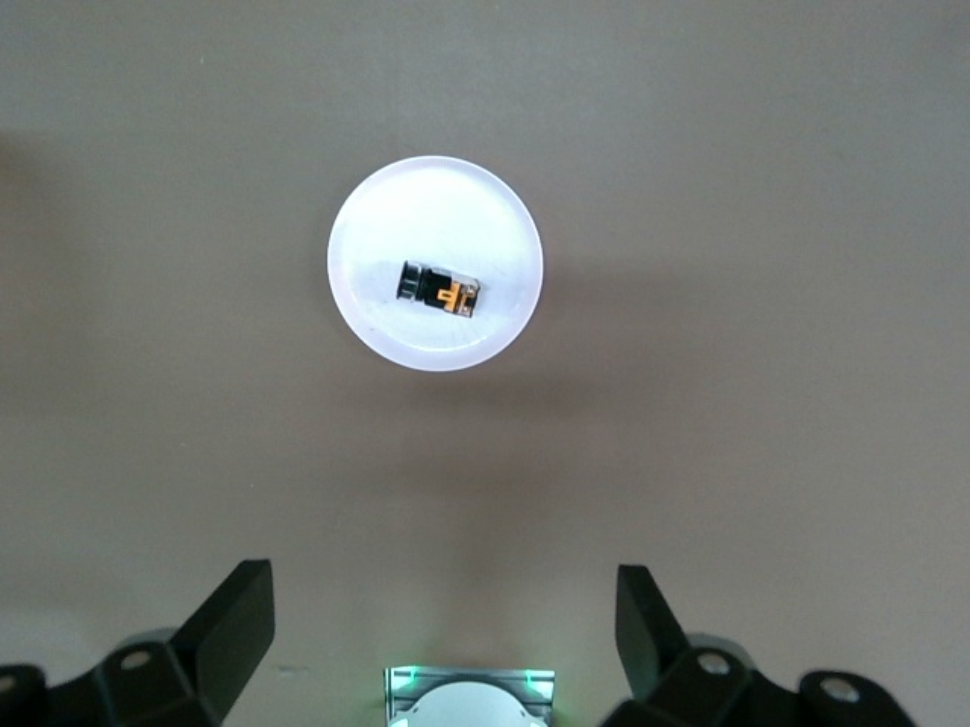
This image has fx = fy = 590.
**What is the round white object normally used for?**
Holding or serving food

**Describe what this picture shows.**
A small black and orange object with a clear part lies on a round white plate on a plain greyish-brown surface, with two black gripper fingers and part of a white and clear object at the bottom edge.

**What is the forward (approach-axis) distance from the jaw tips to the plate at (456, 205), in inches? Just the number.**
14

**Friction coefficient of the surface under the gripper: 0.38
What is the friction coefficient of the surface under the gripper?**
The surface has a friction coefficient of 0.38.

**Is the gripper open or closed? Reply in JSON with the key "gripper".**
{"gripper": "open"}

